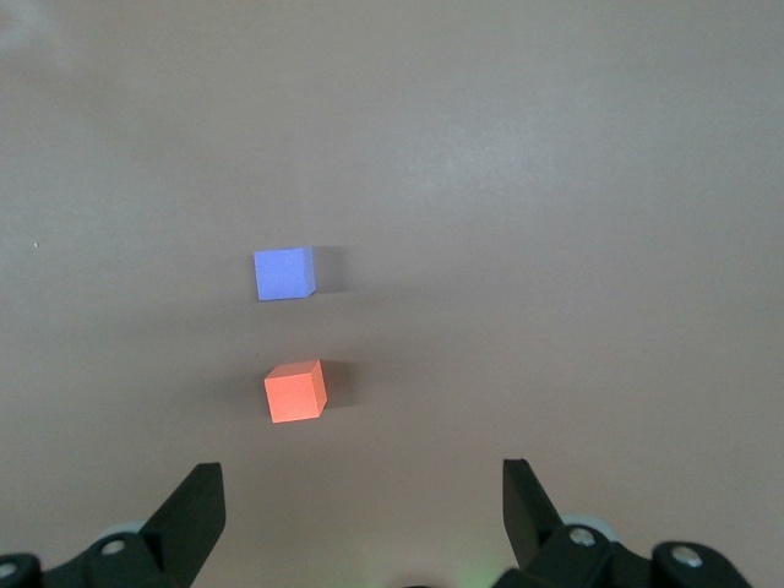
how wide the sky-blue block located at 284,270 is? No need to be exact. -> Around 3 inches.
